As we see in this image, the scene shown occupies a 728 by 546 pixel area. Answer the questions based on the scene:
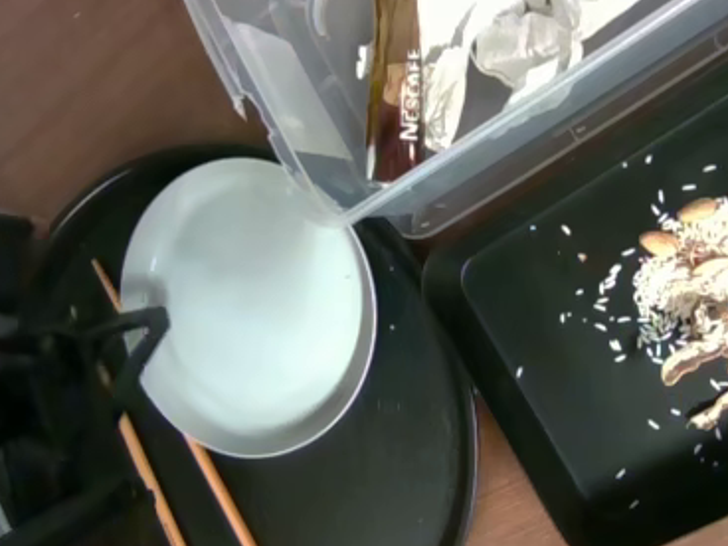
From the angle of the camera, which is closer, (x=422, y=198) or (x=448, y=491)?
(x=422, y=198)

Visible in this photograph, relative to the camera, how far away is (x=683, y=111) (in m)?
0.315

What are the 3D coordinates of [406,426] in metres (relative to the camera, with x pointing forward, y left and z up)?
(0.387, -0.027, -0.092)

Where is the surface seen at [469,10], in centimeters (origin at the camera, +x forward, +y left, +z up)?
(33.8, -5.7, 14.0)

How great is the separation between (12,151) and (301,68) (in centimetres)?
26.7

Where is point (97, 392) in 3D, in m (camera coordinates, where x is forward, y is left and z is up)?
(0.363, 0.139, -0.064)

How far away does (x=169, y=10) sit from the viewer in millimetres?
460

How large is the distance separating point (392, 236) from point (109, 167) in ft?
0.761

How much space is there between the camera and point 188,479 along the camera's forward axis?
1.506 ft

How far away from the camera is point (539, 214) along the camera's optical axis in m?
0.350

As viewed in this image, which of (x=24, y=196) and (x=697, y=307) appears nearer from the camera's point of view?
(x=697, y=307)

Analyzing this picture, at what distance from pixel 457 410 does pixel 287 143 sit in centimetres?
17.7

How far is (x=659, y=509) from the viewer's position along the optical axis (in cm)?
32.2

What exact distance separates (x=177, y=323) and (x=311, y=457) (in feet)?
0.430

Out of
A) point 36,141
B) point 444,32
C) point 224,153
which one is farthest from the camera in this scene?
point 36,141

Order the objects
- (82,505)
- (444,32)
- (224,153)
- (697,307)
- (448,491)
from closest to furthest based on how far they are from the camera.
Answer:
(82,505) < (697,307) < (444,32) < (448,491) < (224,153)

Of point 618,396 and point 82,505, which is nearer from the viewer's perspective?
point 82,505

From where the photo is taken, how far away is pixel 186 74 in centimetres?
45.5

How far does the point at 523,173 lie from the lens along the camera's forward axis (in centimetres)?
35.2

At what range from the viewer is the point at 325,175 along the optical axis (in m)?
0.320

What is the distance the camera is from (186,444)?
0.458 m

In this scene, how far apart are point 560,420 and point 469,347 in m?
0.066

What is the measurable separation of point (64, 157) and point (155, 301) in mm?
137
